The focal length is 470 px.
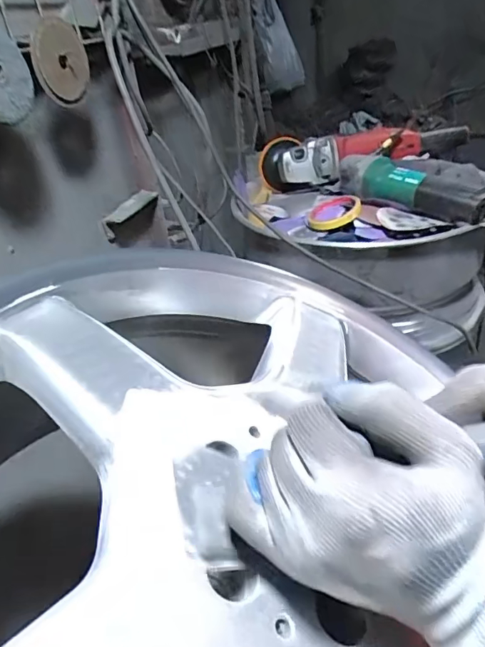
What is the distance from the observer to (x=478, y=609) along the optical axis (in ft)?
0.670

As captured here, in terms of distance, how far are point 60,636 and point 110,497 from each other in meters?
0.070

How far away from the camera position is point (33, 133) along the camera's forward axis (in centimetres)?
53.3

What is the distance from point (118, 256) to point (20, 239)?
0.213 m

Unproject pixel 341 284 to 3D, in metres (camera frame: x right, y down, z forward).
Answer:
(0.161, -0.063, 0.757)

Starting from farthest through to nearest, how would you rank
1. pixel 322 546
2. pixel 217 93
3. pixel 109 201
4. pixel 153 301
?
1. pixel 217 93
2. pixel 109 201
3. pixel 153 301
4. pixel 322 546

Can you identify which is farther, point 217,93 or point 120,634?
point 217,93

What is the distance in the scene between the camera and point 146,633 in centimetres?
22.3

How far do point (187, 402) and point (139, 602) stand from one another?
12.8 cm

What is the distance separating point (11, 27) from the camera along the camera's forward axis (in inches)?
17.87

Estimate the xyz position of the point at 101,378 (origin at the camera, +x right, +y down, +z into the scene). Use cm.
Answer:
(-9.2, 3.6, 30.7)

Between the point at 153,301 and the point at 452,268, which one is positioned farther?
the point at 452,268

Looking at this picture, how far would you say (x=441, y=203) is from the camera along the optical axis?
725 millimetres

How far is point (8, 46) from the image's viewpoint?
433 mm

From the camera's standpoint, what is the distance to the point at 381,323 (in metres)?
0.472

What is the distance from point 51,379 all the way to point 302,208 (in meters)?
0.733

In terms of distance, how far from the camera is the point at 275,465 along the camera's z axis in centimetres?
24.3

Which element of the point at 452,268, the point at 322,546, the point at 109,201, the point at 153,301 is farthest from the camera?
the point at 452,268

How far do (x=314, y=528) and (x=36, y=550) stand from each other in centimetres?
49.1

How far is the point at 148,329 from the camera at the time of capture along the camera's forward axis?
45.6cm

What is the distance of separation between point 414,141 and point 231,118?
45.9cm

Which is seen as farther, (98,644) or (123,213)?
(123,213)

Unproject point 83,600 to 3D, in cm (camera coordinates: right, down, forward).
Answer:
(-7.7, 13.4, 22.6)
